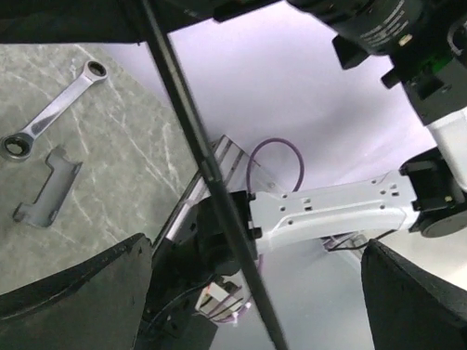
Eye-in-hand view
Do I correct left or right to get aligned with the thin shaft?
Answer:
left
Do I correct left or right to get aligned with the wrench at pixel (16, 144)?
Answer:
left
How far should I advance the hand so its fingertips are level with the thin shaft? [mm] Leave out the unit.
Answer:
59
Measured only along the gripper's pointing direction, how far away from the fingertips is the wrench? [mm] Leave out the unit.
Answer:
262
